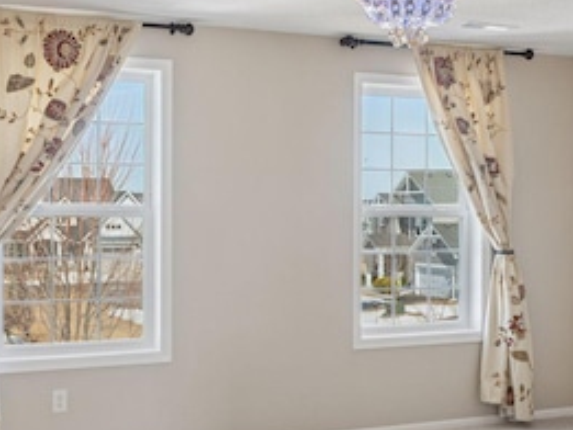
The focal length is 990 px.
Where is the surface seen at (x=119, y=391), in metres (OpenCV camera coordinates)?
(-0.90, 0.96, 5.39)

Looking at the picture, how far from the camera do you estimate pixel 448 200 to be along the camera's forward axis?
6.45m

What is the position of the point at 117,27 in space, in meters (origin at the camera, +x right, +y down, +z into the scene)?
(-0.89, -0.99, 5.25)

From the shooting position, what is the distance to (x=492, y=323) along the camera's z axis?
6.26 metres

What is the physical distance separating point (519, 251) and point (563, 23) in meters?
1.66

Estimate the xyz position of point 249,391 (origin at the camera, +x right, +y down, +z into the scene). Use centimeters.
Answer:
(-21, 101, 569)

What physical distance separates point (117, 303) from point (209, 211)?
722mm

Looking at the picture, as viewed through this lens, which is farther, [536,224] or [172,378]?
[536,224]

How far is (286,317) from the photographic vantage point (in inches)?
228

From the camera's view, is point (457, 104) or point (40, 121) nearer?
point (40, 121)

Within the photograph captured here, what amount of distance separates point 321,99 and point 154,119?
1.01m

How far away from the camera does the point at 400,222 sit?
6270 millimetres

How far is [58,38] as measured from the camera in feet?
17.0

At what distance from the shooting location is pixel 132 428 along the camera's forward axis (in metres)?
5.42

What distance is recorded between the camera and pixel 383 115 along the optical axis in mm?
6191

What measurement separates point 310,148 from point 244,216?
0.57 metres

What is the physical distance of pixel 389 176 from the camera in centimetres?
621

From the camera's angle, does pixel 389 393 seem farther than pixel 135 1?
Yes

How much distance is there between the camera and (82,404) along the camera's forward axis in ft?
17.4

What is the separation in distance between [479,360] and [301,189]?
5.43ft

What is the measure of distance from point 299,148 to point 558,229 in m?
1.98
